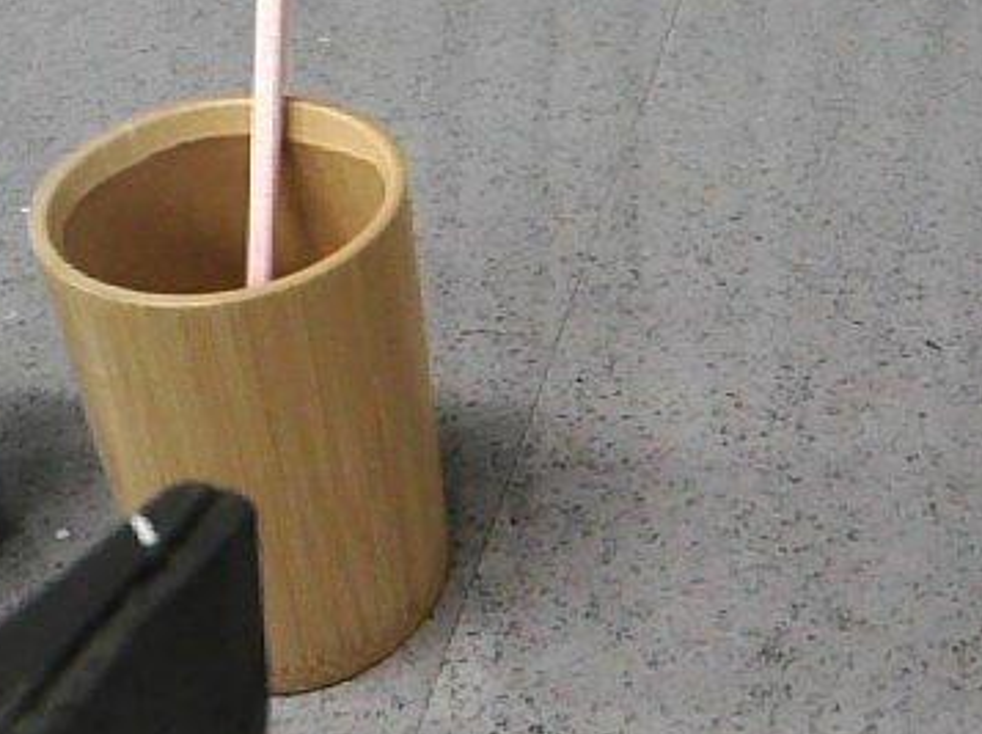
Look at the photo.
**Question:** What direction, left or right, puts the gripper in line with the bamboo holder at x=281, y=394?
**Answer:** Should be left.

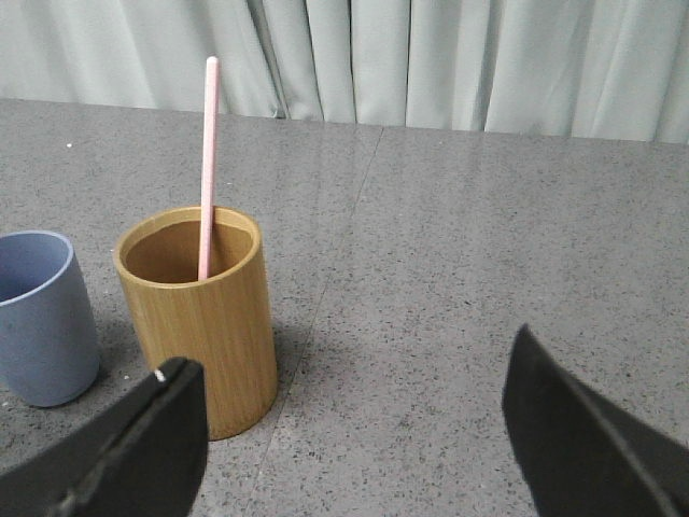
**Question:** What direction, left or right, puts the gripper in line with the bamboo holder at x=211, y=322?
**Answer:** Should be left.

